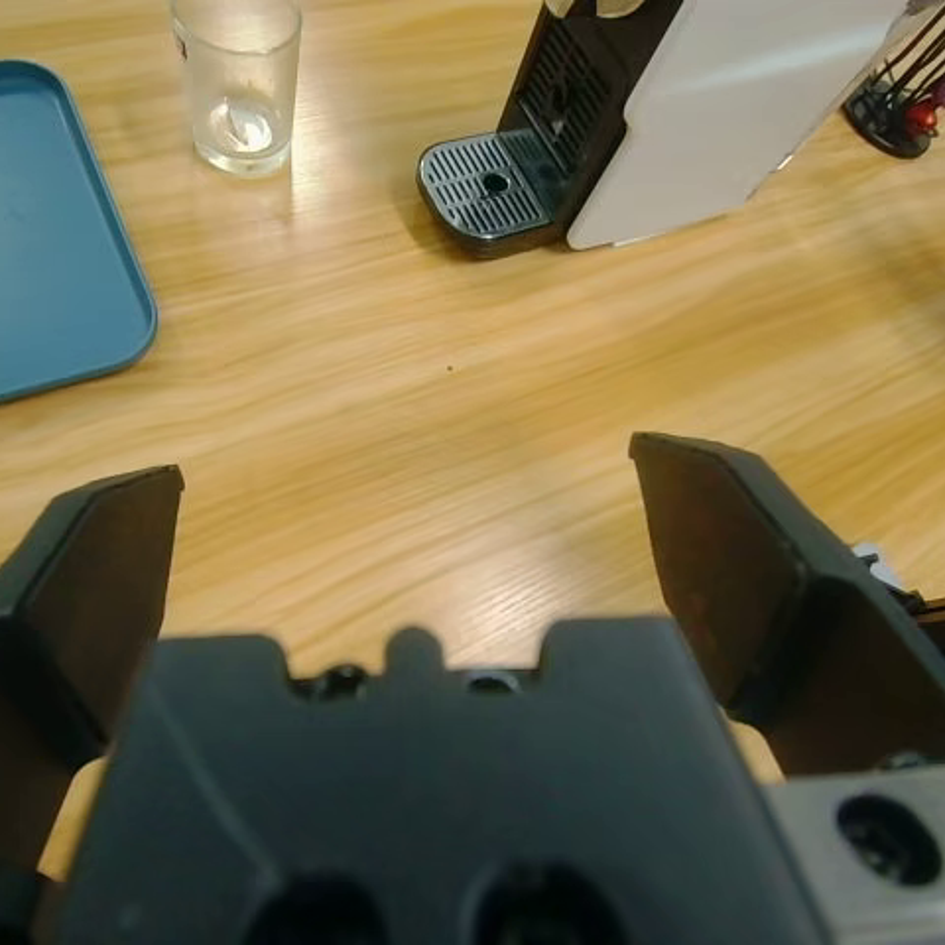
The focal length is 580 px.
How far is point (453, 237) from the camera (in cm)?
39.2
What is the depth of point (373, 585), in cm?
32.5
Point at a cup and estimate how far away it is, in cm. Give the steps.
Location: (239, 83)
Opposite edges: (188, 88), (296, 88)
Size in the image = 296 - 188 = 108 px
Real size ≈ 6.4 cm
Distance from the camera = focal length * real size / size in the image = 580 * 6.4 / 108 = 34.4 cm
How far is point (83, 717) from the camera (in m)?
0.084
